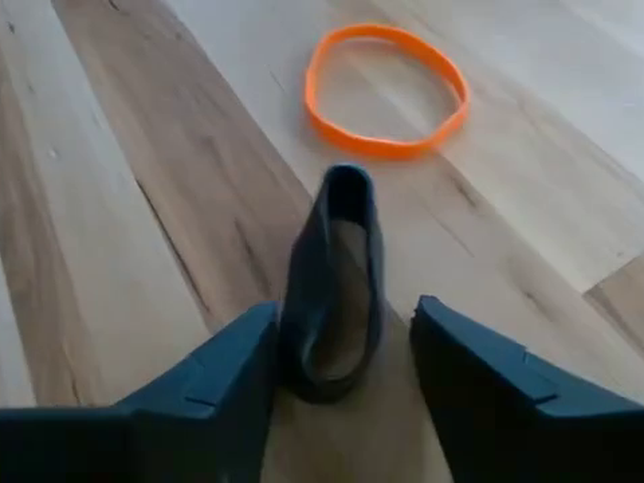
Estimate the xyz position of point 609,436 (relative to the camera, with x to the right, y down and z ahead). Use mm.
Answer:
(30, 20, 46)

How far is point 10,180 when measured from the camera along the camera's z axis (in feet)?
0.451

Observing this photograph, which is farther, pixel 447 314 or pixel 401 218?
pixel 401 218

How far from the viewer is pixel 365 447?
98mm

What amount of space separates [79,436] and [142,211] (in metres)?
0.106

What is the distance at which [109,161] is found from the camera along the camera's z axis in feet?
0.461

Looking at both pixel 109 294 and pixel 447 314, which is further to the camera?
pixel 109 294

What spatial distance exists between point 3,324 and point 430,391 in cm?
11.1

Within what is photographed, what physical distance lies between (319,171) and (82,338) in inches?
3.23

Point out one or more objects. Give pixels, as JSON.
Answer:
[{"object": "black rubber band", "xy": [330, 290]}, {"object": "orange rubber band", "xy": [384, 91]}]

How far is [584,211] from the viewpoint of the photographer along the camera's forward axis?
128mm

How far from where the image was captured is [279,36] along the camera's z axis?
17.0cm

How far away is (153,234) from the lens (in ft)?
0.415

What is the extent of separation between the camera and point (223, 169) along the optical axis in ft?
0.453

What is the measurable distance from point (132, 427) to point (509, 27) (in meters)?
0.189

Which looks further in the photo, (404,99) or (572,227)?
(404,99)

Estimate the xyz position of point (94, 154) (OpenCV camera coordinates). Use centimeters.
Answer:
(-7.6, -2.9, 14.2)

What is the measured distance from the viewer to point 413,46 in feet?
0.531
